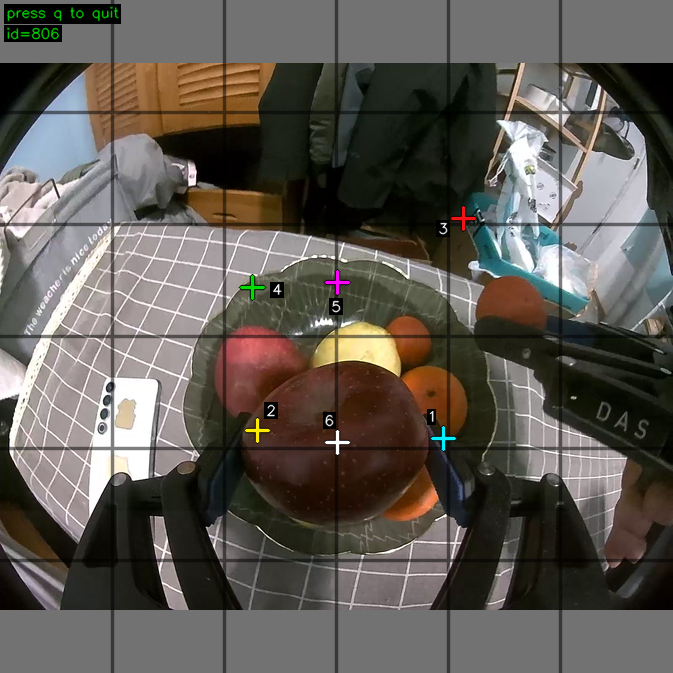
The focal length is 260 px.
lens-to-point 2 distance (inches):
3.4
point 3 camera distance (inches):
18.9
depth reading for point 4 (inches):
8.5
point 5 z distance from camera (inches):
10.3
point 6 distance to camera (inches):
2.9
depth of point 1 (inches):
3.4
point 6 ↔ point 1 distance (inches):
1.7
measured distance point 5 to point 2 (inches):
8.0
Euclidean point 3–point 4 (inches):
20.1
